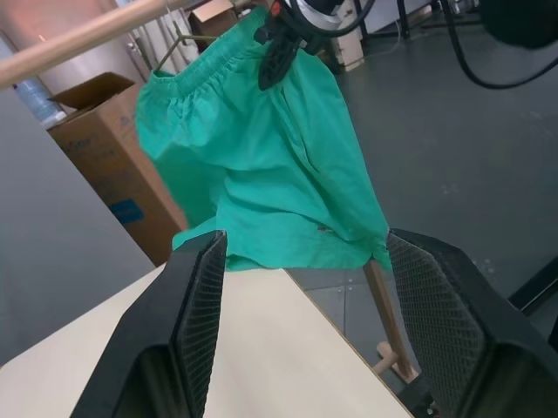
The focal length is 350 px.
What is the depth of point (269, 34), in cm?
34.0
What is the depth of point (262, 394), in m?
0.29
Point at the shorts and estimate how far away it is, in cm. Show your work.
Pixel: (262, 166)
Edges: (212, 43), (291, 268)
Size in the image = √((291 - 212)² + (268 - 43)²) = 238 px
True size ≈ 26.9 cm
Distance from the camera = focal length × true size / size in the image = 350 × 26.9 / 238 = 39.6 cm
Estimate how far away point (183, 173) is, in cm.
44.4
